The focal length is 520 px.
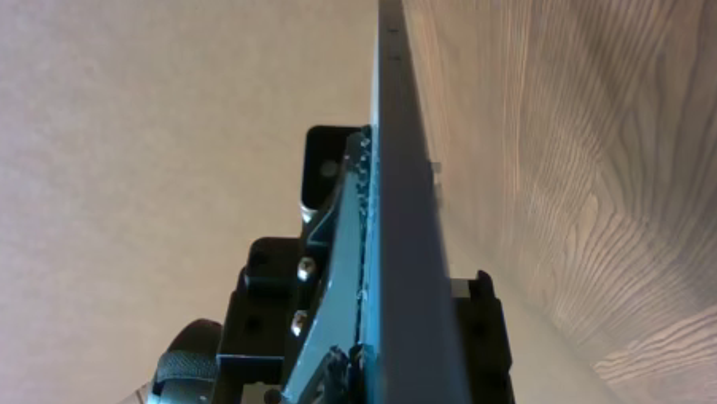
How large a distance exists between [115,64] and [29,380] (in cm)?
47.0

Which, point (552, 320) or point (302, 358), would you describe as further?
point (552, 320)

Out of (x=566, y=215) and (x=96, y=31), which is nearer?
(x=96, y=31)

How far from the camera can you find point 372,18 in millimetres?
494

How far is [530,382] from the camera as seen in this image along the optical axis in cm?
85.2

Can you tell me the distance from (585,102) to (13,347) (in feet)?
2.051

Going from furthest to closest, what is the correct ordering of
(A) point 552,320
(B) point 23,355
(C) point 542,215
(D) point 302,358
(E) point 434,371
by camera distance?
(A) point 552,320, (B) point 23,355, (C) point 542,215, (D) point 302,358, (E) point 434,371

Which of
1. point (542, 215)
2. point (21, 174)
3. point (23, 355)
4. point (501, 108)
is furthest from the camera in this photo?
point (23, 355)

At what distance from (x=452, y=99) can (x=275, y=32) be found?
0.216 metres

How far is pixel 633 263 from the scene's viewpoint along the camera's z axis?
1.427 feet

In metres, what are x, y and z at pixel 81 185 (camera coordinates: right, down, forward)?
(-0.236, -0.015, 0.458)

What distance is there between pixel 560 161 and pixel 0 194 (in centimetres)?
45.6

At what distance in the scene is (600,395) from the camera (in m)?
0.805

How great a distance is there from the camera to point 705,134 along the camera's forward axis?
264 millimetres

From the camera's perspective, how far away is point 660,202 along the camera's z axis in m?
0.340

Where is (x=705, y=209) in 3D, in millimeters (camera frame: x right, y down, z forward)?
(215, 5, 304)

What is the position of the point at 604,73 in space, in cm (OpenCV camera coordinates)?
(15.3, -7.9, 30.6)

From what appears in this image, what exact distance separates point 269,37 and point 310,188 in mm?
270

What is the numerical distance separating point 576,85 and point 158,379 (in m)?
0.307

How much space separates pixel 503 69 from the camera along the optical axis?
419 mm

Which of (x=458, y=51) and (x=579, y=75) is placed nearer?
(x=579, y=75)

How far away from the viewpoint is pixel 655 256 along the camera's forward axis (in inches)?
15.55

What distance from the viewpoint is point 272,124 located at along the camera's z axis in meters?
0.531
